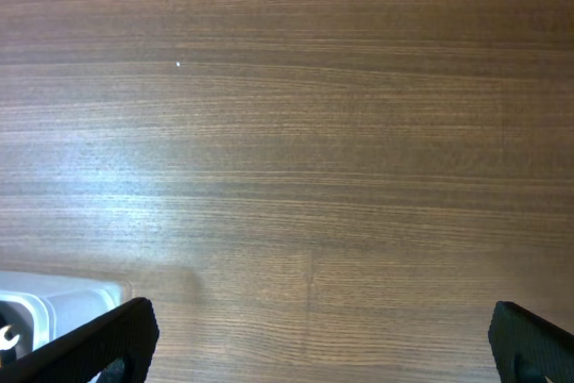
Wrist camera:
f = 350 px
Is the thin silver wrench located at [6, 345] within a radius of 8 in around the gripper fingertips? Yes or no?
No
